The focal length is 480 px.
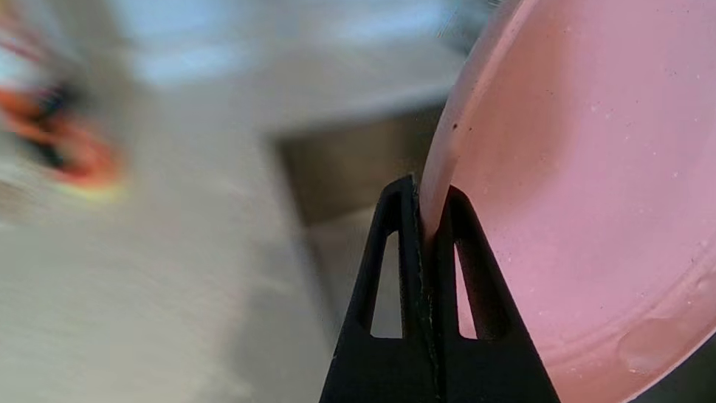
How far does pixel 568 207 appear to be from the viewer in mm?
167

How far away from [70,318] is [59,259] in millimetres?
54

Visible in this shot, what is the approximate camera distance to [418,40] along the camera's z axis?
1.824ft

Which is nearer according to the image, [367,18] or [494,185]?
[494,185]

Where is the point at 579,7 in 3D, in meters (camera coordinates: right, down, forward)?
(0.059, -0.051, 0.127)

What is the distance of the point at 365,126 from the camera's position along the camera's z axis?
0.492 m

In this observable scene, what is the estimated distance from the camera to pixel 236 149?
1.522ft

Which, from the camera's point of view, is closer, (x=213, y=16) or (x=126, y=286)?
(x=126, y=286)

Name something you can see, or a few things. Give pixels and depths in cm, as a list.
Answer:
- plate [635, 164]: 17.2 cm

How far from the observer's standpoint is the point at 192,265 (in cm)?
39.6

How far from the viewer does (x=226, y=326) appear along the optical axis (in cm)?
37.1

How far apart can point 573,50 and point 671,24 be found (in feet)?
0.130

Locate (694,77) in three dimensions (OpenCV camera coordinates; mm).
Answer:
(116, -43, 163)

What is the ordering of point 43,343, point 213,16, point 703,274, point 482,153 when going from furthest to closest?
1. point 213,16
2. point 43,343
3. point 703,274
4. point 482,153

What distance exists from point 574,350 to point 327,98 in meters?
0.380

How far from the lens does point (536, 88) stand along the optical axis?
135 mm

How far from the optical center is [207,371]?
0.352 meters

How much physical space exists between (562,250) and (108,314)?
1.109ft
